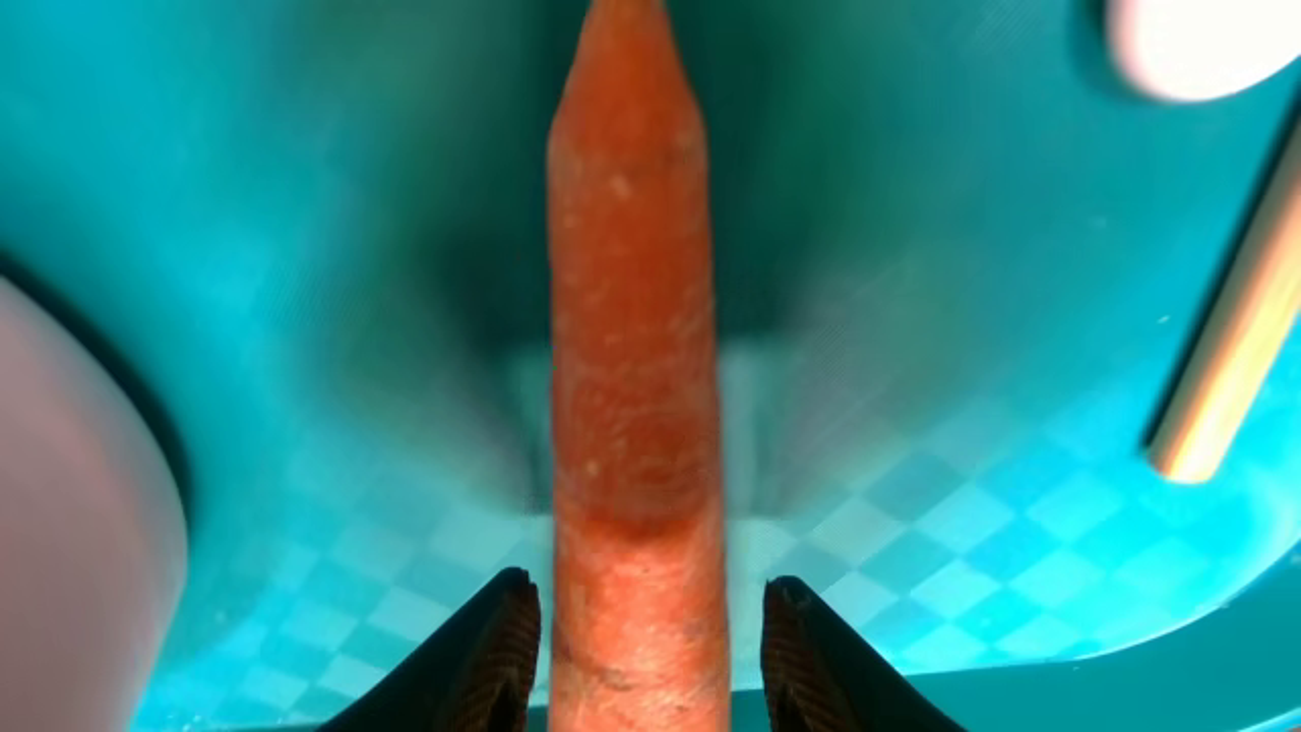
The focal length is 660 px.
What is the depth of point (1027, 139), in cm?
7.4
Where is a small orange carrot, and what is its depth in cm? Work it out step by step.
Position in the image: (635, 367)
Endpoints: (556, 366), (717, 365)
Size in pixels = sqrt((717 - 556)**2 + (366 - 365)**2) = 161 px
Actual size ~ 1.9 cm
Depth = focal length * actual size / size in pixels = 660 * 1.9 / 161 = 7.8 cm
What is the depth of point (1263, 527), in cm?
10.7
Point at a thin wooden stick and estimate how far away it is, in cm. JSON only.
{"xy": [1230, 348], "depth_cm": 8.4}
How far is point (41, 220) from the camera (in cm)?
7.9
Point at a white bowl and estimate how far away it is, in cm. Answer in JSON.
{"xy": [74, 531], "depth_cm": 7.5}
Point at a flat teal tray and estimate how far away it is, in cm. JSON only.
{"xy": [956, 224], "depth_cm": 7.9}
